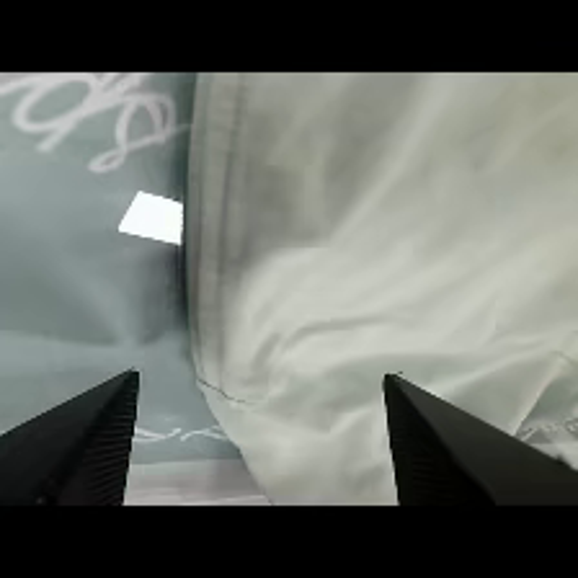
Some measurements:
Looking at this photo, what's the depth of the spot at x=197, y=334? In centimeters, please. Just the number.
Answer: 18.9
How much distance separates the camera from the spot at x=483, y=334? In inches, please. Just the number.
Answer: 10.3
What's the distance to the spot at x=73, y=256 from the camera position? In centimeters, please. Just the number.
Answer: 15.2
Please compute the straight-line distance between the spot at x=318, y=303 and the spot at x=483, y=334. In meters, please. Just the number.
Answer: 0.097
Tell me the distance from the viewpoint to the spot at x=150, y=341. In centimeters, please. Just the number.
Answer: 18.6
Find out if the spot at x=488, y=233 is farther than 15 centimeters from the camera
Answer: Yep.
